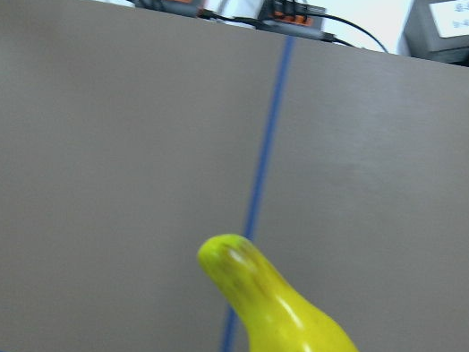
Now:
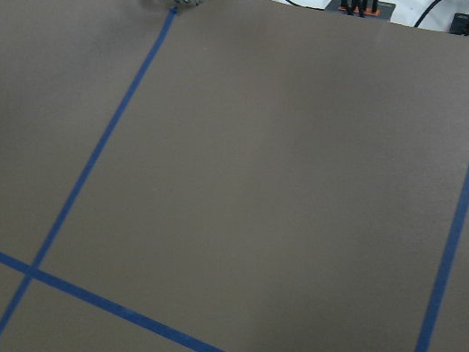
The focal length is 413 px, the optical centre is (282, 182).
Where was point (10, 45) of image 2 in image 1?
out of view
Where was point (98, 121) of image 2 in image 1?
out of view
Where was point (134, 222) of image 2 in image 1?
out of view
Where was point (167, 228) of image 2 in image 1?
out of view
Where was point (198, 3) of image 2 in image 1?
out of view
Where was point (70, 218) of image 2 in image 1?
out of view
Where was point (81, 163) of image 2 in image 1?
out of view
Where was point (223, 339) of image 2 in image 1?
out of view
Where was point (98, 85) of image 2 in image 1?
out of view
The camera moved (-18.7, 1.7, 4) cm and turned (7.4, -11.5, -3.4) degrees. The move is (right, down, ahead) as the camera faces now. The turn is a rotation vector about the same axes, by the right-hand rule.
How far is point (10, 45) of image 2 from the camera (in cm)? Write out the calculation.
Same point in image 1: out of view, so can't triangulate
Estimated depth ~ 56.6 cm
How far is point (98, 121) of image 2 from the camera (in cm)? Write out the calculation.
Same point in image 1: out of view, so can't triangulate
Estimated depth ~ 49.6 cm
